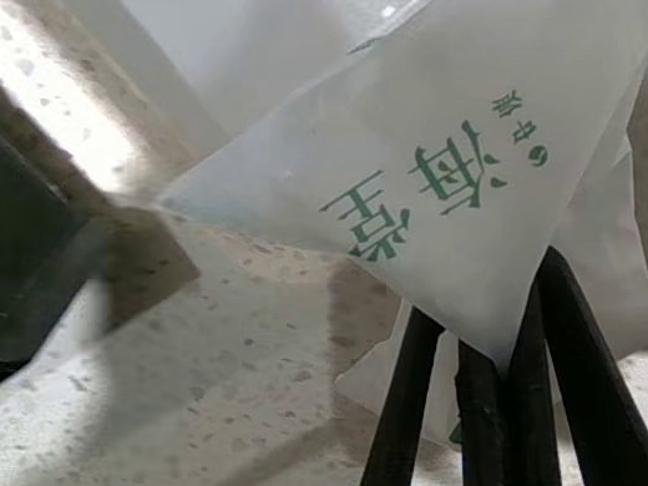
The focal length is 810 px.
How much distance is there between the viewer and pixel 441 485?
0.628ft

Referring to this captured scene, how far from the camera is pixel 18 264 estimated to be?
143mm

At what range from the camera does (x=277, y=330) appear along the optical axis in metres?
0.181

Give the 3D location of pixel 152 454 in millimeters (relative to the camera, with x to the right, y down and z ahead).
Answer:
(-42, 53, 205)

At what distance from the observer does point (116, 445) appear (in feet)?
0.676

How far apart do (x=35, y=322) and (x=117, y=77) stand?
0.172ft

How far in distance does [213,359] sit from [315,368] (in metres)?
0.023

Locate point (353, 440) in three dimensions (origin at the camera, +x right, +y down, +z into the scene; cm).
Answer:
(0.8, 4.8, 19.3)

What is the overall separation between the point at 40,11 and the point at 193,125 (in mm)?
33

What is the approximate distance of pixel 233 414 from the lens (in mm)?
195

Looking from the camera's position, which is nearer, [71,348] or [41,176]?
[41,176]

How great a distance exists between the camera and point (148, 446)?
0.205 m

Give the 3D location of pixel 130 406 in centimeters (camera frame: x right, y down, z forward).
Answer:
(-4.6, 4.0, 19.9)

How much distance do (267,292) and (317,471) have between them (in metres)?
0.052

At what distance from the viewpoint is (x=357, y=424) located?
19.0 cm

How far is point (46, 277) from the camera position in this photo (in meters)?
0.144

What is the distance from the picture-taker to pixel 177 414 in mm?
198

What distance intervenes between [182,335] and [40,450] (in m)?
0.057

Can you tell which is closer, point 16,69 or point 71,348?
point 16,69
